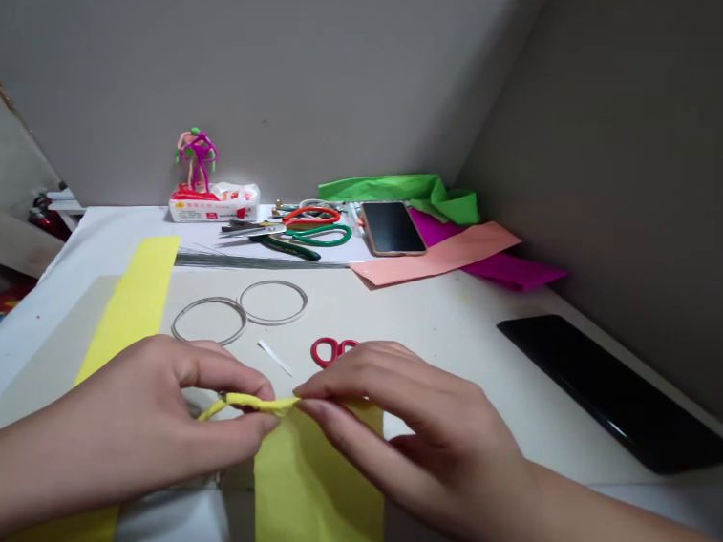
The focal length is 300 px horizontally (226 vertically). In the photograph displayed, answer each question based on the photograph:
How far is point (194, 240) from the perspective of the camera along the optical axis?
45.0 centimetres

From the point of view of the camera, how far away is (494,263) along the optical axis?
480mm

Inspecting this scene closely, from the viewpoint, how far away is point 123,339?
10.48 inches

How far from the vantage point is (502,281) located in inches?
17.76

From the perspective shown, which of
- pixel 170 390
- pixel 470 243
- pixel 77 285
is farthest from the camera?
pixel 470 243

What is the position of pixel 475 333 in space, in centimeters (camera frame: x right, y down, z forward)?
(11.4, 8.8, 37.8)

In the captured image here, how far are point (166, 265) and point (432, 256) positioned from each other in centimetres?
39.4

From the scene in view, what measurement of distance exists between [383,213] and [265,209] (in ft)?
1.167

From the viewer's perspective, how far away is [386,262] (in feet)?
1.525

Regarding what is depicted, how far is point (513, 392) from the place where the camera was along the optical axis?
0.324 metres

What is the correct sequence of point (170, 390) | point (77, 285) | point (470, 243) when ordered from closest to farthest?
1. point (170, 390)
2. point (77, 285)
3. point (470, 243)

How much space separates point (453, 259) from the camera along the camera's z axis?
0.484 metres

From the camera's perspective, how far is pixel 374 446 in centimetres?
14.9

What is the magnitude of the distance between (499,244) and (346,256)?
0.220 m

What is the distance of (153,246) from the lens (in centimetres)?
41.3

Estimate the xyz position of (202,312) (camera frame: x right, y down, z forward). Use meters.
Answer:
(-0.181, 0.066, 0.311)

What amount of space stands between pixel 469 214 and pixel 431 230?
0.067 metres

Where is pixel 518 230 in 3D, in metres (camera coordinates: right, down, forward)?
(0.219, -0.082, 0.526)

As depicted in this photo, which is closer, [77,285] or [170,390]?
[170,390]

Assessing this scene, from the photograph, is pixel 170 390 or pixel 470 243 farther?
pixel 470 243

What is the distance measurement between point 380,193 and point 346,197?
67 mm

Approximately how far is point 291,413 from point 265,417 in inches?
0.92
